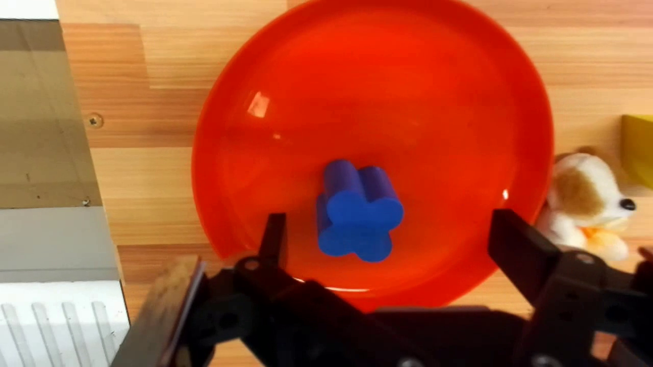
Tell me which of the blue block at 359,211 and the spot at pixel 195,222 sits nearer to the lens. Answer: the blue block at 359,211
Tell me which of the spot at pixel 386,270 and the orange plate at 387,102 sits nearer to the lens. Answer: the orange plate at 387,102
Tell me which of the spot at pixel 401,207 and the spot at pixel 56,291 sits nearer to the lens. Answer: the spot at pixel 401,207
Guess how far the spot at pixel 139,188 is from the lens. Answer: 215 millimetres
distance from camera to the spot at pixel 470,82? Answer: 206 millimetres
